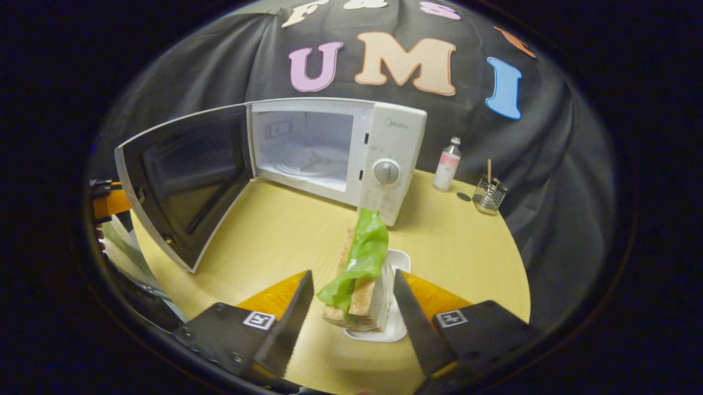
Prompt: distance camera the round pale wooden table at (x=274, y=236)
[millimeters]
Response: The depth is 306 mm.

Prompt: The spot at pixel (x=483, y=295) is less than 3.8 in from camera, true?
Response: no

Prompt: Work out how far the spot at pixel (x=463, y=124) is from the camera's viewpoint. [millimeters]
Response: Close to 474 mm.

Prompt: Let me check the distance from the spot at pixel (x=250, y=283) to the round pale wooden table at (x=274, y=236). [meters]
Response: Straight line: 0.118 m.

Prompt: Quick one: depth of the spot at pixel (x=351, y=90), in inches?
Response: Somewhere near 21.9 in.

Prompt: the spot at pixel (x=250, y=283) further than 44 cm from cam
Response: no

